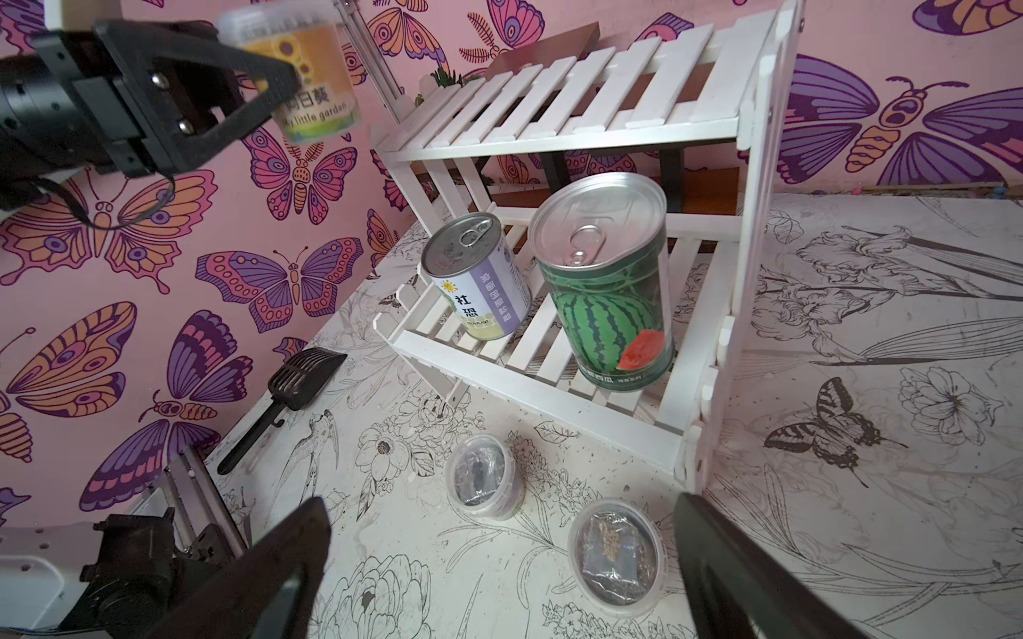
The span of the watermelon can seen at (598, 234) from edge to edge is 6 centimetres.
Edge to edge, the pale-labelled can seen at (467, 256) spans 6 centimetres.
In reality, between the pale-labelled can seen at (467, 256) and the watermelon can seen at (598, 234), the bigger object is the watermelon can.
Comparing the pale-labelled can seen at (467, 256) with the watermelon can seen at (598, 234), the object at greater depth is the pale-labelled can.
